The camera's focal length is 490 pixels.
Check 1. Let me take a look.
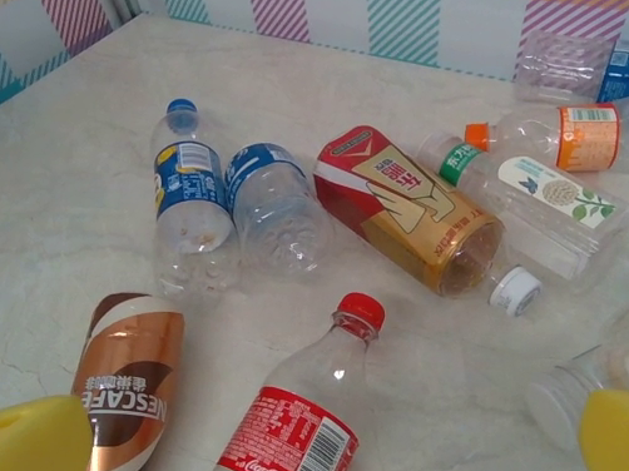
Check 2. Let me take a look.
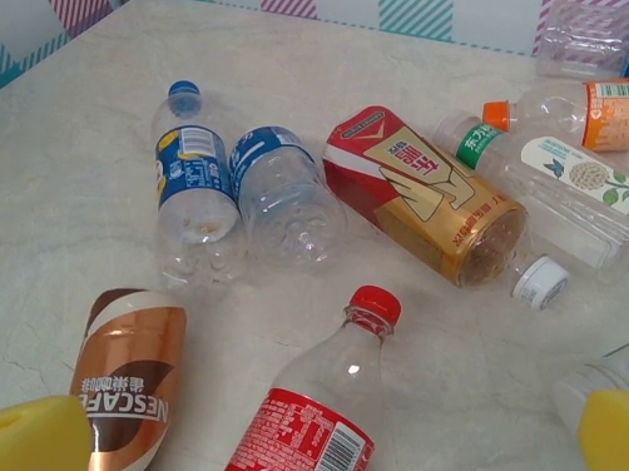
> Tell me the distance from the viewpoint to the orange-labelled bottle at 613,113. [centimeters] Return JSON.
{"answer_cm": 34}
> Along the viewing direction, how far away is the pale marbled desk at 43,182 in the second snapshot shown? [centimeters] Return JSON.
{"answer_cm": 48}
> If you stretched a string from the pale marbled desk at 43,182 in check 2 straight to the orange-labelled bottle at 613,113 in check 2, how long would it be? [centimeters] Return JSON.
{"answer_cm": 49}
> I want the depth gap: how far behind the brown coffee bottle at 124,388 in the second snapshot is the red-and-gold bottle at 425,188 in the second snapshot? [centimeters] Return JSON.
{"answer_cm": 4}
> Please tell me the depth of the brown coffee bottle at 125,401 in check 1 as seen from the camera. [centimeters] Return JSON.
{"answer_cm": 28}
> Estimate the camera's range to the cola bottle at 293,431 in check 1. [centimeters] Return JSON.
{"answer_cm": 24}
